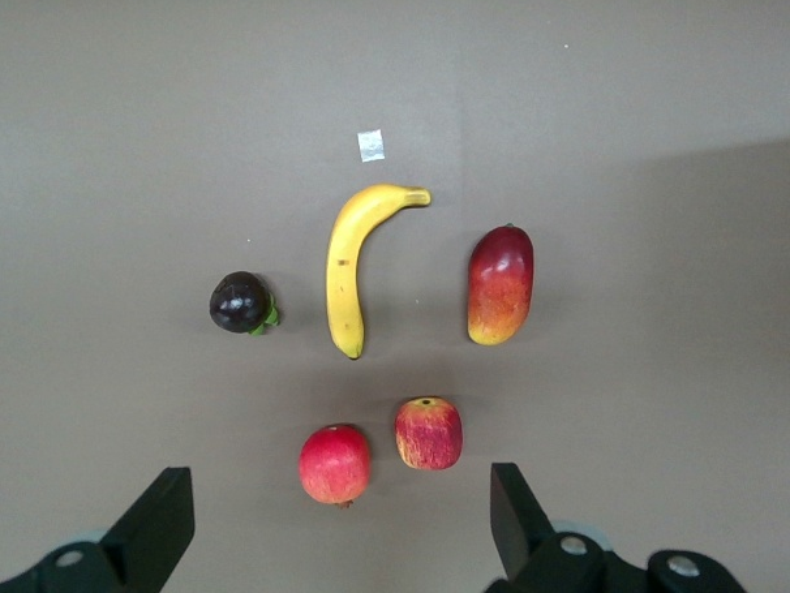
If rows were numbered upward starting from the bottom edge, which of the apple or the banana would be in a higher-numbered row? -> The banana
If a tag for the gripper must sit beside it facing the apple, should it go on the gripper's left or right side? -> Right
